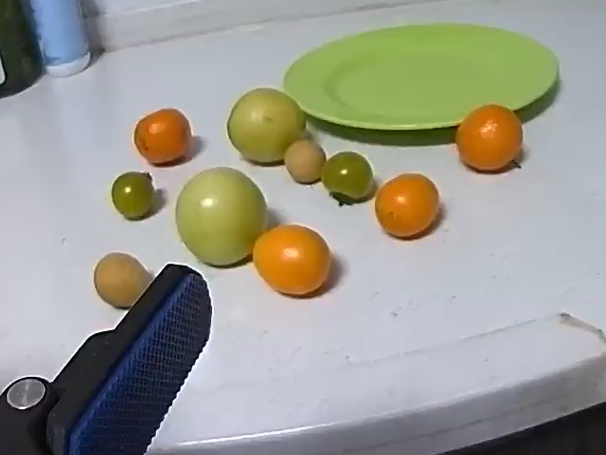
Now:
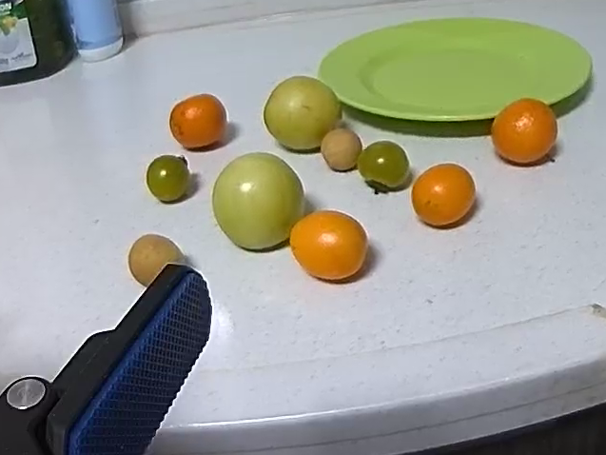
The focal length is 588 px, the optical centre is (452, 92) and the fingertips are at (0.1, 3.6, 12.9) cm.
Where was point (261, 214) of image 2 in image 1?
[223, 230]
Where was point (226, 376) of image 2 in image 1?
[193, 395]
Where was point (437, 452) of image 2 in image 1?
out of view
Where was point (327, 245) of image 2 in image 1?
[290, 259]
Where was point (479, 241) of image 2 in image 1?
[445, 251]
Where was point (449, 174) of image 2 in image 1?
[412, 184]
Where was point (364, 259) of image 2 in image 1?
[328, 273]
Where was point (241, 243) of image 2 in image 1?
[205, 259]
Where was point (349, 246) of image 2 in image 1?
[312, 259]
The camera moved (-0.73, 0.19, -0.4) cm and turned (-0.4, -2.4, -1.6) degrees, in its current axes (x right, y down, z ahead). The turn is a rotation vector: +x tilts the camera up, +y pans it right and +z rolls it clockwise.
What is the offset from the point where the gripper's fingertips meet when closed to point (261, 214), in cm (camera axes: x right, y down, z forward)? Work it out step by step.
Same point in image 1: (223, 230)
Lens distortion: too large to triangulate
Estimated depth ≈ 27.4 cm
Right of the camera ≈ -9.4 cm
Down from the camera ≈ 6.0 cm
From the fingertips = (right, down, depth) - fingertips = (-9.4, 6.0, 27.4) - (0.1, 3.6, 12.9) = (-9.5, 2.4, 14.5) cm
Is that point where the fingertips would close? no
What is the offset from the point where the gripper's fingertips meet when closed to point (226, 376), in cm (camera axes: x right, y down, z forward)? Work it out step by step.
Same point in image 1: (193, 395)
Lens distortion: too large to triangulate
Estimated depth ≈ 20.9 cm
Right of the camera ≈ -9.3 cm
Down from the camera ≈ 11.7 cm
From the fingertips = (right, down, depth) - fingertips = (-9.3, 11.7, 20.9) - (0.1, 3.6, 12.9) = (-9.4, 8.1, 8.0) cm
Is that point where the fingertips would close? no
